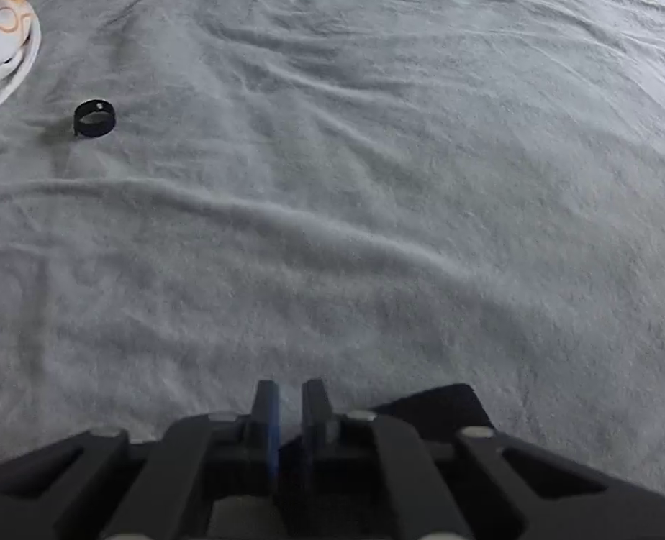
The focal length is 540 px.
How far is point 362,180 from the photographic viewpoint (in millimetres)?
302

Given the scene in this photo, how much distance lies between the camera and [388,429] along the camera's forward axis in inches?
3.92

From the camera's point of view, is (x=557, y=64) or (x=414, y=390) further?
(x=557, y=64)

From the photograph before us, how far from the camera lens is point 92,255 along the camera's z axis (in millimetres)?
264

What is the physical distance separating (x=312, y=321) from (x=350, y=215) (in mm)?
70

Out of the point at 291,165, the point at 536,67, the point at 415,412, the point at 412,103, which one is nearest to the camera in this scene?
the point at 415,412

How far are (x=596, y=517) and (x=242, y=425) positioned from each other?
6.9cm

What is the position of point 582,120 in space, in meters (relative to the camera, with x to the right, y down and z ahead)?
(0.185, -0.108, 0.354)

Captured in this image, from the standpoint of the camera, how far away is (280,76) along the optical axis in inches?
14.46

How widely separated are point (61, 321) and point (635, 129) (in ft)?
1.336

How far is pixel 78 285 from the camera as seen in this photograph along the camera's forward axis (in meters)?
0.251

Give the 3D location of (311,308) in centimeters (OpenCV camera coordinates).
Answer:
(-0.9, 1.8, 24.8)

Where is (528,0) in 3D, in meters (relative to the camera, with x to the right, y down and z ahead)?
(0.209, -0.277, 0.482)

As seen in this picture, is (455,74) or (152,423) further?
(455,74)

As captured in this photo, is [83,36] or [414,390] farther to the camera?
[83,36]

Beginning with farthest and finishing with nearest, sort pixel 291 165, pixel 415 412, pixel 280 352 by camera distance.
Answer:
pixel 291 165
pixel 280 352
pixel 415 412

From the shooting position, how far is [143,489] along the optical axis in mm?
73

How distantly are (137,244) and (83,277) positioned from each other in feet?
0.110

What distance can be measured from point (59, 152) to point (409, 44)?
0.275m

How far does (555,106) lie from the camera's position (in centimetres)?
36.2

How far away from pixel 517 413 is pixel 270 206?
6.42 inches

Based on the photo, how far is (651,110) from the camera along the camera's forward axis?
0.377 meters

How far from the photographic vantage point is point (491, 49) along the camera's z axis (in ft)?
1.337
